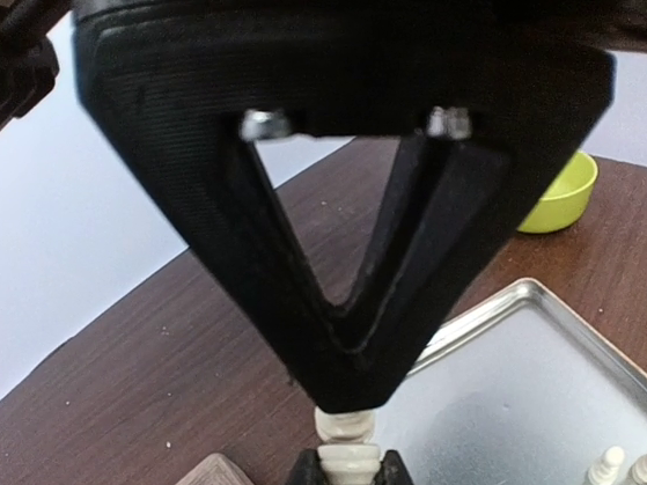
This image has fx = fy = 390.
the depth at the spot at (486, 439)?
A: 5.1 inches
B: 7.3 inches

B

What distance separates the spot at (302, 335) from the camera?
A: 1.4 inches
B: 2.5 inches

B

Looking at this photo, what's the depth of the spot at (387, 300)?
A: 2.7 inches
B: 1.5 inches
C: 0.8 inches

A

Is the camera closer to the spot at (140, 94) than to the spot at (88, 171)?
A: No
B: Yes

B

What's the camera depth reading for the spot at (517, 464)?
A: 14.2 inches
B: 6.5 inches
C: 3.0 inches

B

